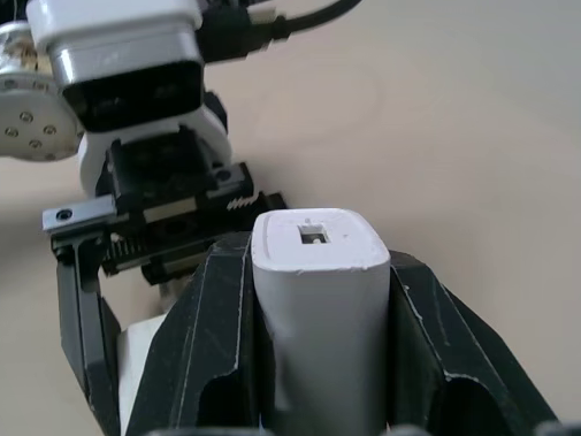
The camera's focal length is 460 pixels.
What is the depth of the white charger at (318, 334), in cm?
7.2
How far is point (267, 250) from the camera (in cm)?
7.4
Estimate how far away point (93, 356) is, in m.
0.14
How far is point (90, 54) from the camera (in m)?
0.13
